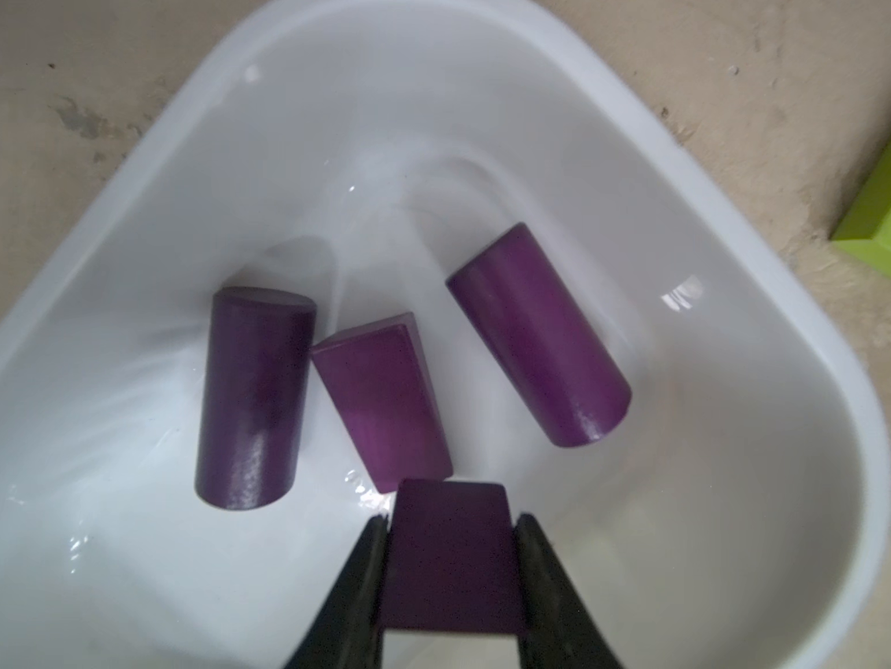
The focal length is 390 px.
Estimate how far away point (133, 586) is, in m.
0.15
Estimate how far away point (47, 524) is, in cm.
13.3
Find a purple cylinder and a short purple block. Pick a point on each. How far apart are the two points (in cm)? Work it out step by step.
Purple cylinder: at (511, 294), depth ≈ 10.5 cm
Short purple block: at (368, 361), depth ≈ 11.5 cm
Gap in the image plane ≈ 4.5 cm
Depth gap = 11.5 - 10.5 = 1.0 cm
Distance = sqrt(gap in the image plane^2 + depth gap^2) = sqrt(4.5^2 + 1.0^2) = 4.6 cm
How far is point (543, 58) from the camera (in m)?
0.07
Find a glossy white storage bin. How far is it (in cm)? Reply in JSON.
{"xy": [352, 187], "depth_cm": 12.9}
